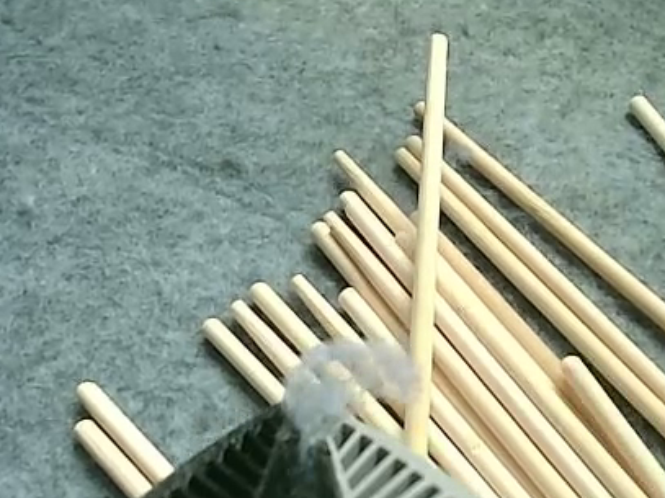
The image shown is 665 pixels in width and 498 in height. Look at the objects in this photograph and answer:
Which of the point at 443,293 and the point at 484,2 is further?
the point at 484,2

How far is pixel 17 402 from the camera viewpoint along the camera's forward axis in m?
0.184

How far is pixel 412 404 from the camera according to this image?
171 mm

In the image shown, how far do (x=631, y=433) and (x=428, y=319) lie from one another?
55 millimetres

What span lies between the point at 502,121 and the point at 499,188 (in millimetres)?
28

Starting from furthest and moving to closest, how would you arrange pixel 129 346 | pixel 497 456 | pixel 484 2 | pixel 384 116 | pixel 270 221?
1. pixel 484 2
2. pixel 384 116
3. pixel 270 221
4. pixel 129 346
5. pixel 497 456

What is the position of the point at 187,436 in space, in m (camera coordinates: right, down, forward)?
(-0.036, 0.046, 0.179)

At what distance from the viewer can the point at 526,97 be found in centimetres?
24.2

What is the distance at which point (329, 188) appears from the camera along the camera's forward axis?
0.725 feet

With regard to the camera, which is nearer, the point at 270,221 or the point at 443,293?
the point at 443,293

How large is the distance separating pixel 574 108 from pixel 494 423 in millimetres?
116

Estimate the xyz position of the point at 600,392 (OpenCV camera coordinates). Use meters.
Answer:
(0.066, 0.035, 0.178)

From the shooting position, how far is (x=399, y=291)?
192mm

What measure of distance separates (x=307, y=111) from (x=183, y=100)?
0.131ft

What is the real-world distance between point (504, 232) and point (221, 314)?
0.081m

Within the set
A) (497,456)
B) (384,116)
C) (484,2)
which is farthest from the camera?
(484,2)

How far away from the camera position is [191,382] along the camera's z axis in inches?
7.35

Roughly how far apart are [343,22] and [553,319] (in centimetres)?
13.0

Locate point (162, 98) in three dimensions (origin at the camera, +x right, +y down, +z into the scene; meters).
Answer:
(-0.054, -0.048, 0.241)

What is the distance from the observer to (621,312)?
0.198 m

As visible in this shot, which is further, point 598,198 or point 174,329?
point 598,198

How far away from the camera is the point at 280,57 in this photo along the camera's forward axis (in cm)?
25.2

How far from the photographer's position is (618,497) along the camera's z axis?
0.542ft
